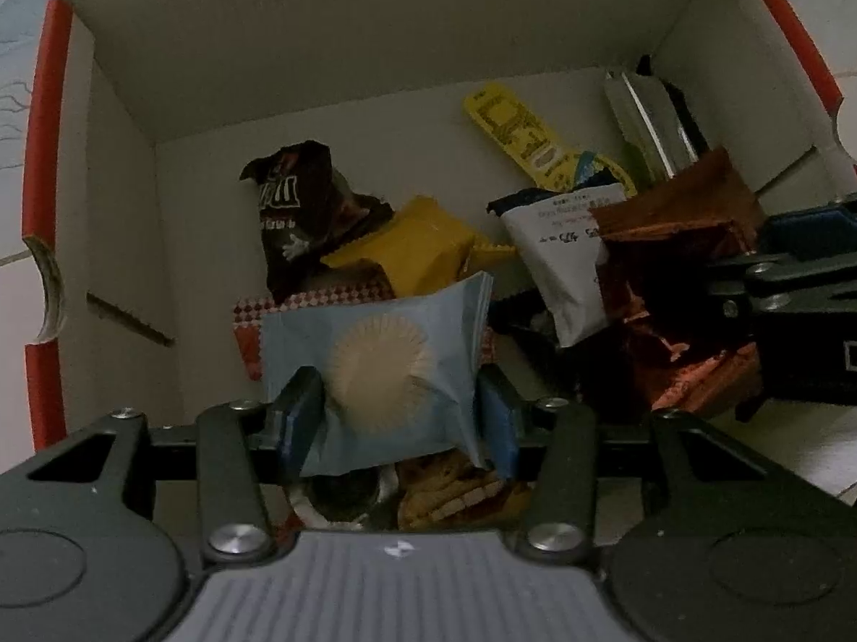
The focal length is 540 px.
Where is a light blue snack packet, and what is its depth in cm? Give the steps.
Location: (382, 375)
Edge pixels: (376, 303), (386, 463)
Span in pixels = sqrt((386 - 376)**2 + (463 - 303)**2) = 160 px
Actual span ~ 4.5 cm
Distance = focal length * actual span / span in pixels = 540 * 4.5 / 160 = 15.2 cm
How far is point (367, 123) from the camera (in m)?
0.245
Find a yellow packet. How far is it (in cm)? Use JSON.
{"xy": [426, 245], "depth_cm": 19.9}
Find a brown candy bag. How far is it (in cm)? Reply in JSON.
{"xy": [303, 216], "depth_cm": 19.8}
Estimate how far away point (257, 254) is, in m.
0.224
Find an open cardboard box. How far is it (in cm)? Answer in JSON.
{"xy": [404, 6], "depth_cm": 20.0}
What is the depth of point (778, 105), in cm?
18.2
